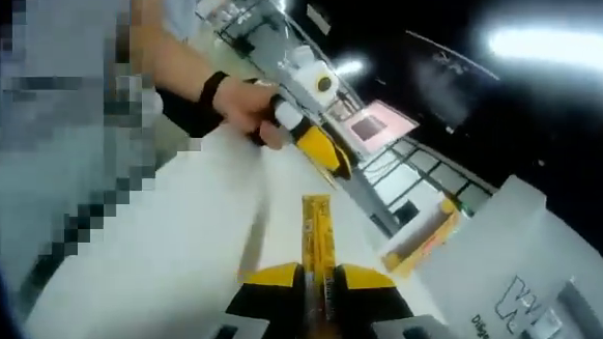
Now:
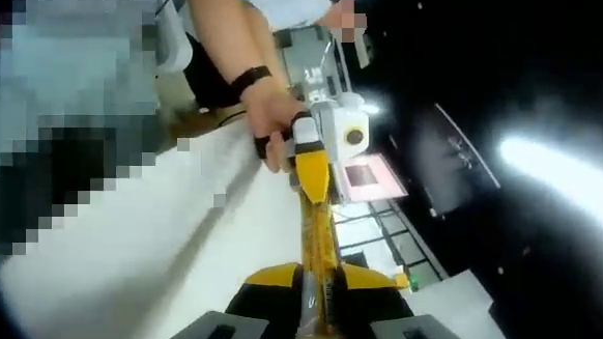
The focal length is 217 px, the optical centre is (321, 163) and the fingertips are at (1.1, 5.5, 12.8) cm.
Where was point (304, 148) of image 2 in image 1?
[298, 132]
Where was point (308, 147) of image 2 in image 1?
[300, 129]
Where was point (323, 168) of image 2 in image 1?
[323, 140]
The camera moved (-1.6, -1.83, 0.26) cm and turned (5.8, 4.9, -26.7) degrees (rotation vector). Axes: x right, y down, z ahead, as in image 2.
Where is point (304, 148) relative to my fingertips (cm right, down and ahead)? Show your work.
In image 1: (298, 132)
Lens distortion: too large to triangulate
Depth by eye ~ 18.8 cm
Right of the camera = (x - centre x) * depth / focal length = (304 - 321) * 18.8 / 217 = -1.5 cm
Down from the camera = (y - centre y) * depth / focal length = (148 - 163) * 18.8 / 217 = -1.3 cm
Offset = (right, down, depth) - fingertips = (-1.5, -1.3, 18.8) - (1.1, 5.5, 12.8) = (-2.6, -6.8, 6.0) cm
Between the fingers? no
